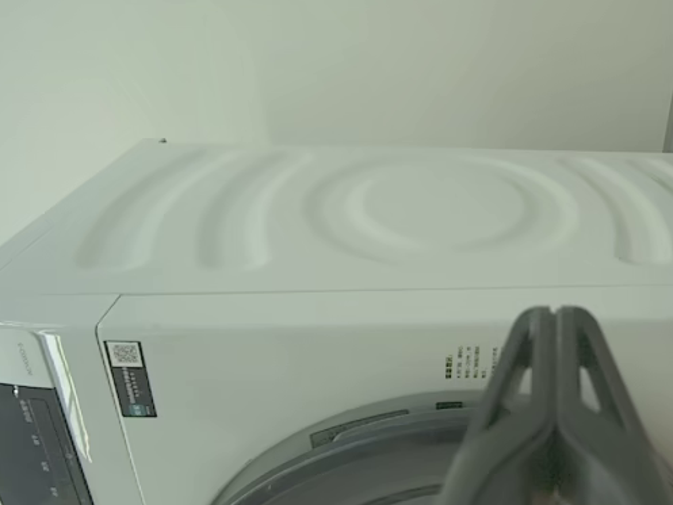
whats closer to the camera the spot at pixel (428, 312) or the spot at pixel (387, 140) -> The spot at pixel (428, 312).
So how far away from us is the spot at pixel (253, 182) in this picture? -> Roughly 77.4 centimetres.
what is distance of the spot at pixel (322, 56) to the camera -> Roughly 104.3 centimetres.
